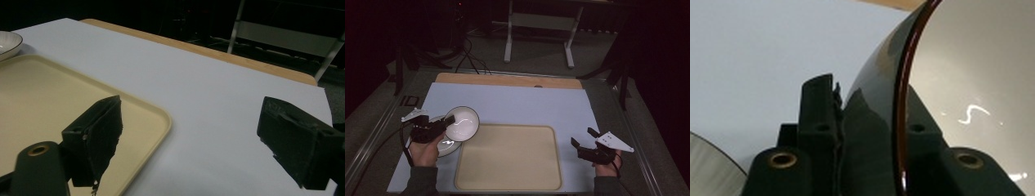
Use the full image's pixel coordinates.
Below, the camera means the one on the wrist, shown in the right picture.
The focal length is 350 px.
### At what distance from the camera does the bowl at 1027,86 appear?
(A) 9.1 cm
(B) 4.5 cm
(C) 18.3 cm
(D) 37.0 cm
C

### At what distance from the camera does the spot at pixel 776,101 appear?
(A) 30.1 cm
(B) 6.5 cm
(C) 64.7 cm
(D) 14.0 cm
A

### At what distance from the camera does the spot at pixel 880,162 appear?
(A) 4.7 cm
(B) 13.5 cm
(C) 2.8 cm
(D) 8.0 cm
D

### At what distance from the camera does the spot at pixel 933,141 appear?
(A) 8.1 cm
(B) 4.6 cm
A

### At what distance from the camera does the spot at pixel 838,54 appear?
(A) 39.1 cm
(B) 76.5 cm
A

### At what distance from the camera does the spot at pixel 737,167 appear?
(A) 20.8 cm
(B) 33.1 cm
A

